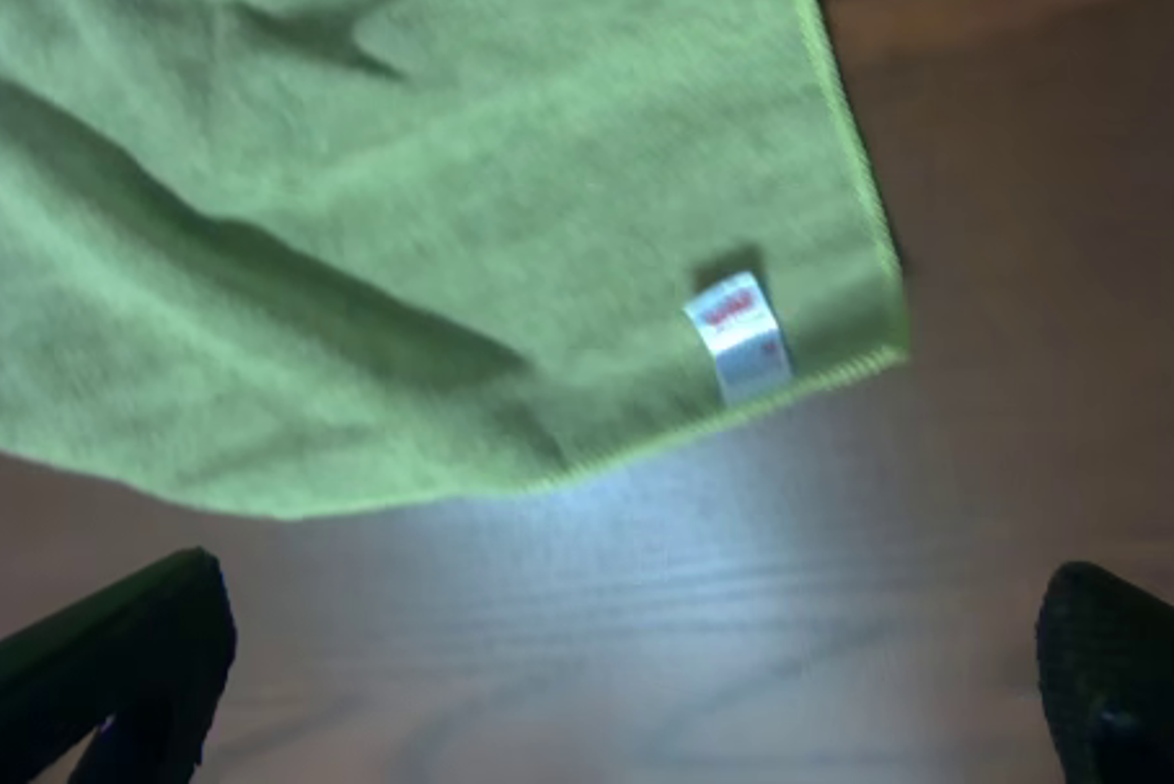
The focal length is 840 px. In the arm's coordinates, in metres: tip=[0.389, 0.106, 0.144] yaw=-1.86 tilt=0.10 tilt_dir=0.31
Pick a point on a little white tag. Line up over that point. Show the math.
Little white tag: pixel (733, 319)
Where the gripper would land: (659, 255)
Offset right in the image ≈ 0.022 m
Offset up in the image ≈ -0.017 m
Image right, in the arm's axes = (cos(yaw), sin(yaw)) = (cos(-1.86), sin(-1.86)) = (-0.285, -0.958)
Image up, in the arm's axes = (-sin(yaw), cos(yaw)) = (0.958, -0.285)
Move = offset right * image right + offset up * image up = 0.022 * (-0.285, -0.958) + (-0.017) * (0.958, -0.285) = (-0.023, -0.016) m
Goal = tip + move = (0.389, 0.106) + (-0.023, -0.016) = (0.366, 0.090) m
Distance to move = sqrt((-0.023)^2 + (-0.016)^2) = 0.028 m
Lined up before moving (within 0.02 m)? 0.028 >= 0.02, so no
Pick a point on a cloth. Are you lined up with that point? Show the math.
Cloth: pixel (309, 135)
Where the gripper would land: (659, 255)
Offset right in the image ≈ -0.098 m
Offset up in the image ≈ 0.034 m
Image right, in the arm's axes = (cos(yaw), sin(yaw)) = (cos(-1.86), sin(-1.86)) = (-0.285, -0.958)
Image up, in the arm's axes = (-sin(yaw), cos(yaw)) = (0.958, -0.285)
Move = offset right * image right + offset up * image up = -0.098 * (-0.285, -0.958) + 0.034 * (0.958, -0.285) = (0.061, 0.084) m
Goal = tip + move = (0.389, 0.106) + (0.061, 0.084) = (0.450, 0.190) m
Distance to move = sqrt(0.061^2 + 0.084^2) = 0.104 m
Lined up (within 0.02 m)? 0.104 >= 0.02, so no
